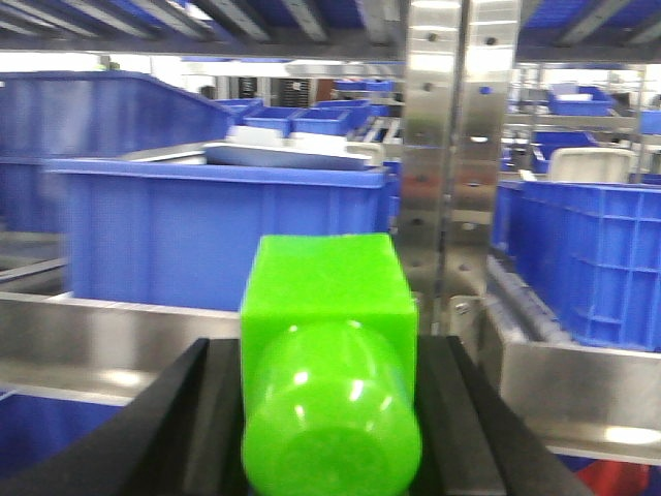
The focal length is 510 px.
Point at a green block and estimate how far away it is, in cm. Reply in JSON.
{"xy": [331, 295], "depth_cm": 9.6}
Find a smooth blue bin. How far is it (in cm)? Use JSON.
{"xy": [208, 238], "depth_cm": 54.1}
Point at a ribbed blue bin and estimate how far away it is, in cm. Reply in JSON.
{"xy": [594, 259], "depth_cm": 51.4}
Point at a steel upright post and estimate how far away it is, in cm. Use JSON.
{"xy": [444, 155], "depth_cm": 56.5}
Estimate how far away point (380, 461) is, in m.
0.081
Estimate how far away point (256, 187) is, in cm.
51.8
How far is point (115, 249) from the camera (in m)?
0.558
